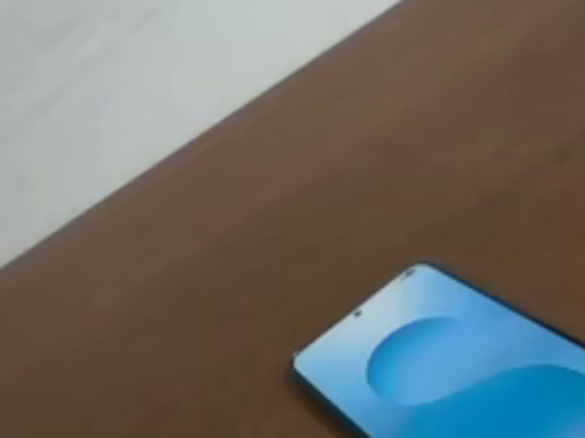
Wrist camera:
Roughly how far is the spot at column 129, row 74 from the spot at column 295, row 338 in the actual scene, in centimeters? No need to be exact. Straight line: 28 centimeters.
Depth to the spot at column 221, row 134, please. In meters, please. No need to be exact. Its depth is about 0.62 meters.
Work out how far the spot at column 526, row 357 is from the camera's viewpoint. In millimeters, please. I'd estimate 327 millimeters.
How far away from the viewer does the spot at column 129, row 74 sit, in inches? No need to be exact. 24 inches from the camera.
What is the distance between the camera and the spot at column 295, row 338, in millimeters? It's about 400 millimeters away.
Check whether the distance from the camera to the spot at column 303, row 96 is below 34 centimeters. No
